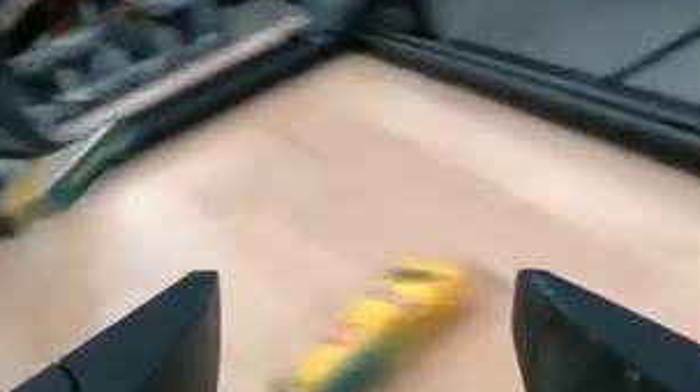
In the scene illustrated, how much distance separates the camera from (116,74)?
7.099ft

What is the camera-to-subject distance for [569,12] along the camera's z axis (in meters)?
2.885

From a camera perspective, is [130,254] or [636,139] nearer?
[636,139]

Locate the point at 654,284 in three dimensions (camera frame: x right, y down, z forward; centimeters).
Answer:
(13.0, 3.8, 33.1)

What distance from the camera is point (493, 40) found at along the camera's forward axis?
2.906 metres

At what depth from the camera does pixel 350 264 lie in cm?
41.2

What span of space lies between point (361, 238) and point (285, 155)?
0.480ft

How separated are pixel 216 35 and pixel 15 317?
6.188ft

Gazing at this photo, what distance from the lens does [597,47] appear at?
100.76 inches

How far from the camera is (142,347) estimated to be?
7.7 centimetres

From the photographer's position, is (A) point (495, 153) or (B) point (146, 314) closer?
(B) point (146, 314)

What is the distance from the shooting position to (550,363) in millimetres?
96

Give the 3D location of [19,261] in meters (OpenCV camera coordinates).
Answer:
(-0.246, 0.049, 0.540)

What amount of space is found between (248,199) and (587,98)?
0.751ft

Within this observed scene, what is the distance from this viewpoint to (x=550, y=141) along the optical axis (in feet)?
1.497

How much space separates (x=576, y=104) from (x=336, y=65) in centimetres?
28.2

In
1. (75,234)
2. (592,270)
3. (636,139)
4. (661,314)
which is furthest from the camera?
(75,234)

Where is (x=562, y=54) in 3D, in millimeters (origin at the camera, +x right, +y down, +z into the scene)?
(726, -490, 2611)

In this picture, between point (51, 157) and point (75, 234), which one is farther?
point (75, 234)

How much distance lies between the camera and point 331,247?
0.431 metres

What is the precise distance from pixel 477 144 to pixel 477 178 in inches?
1.75

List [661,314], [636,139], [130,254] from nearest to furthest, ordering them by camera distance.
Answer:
1. [661,314]
2. [636,139]
3. [130,254]

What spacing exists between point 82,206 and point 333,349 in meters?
0.342
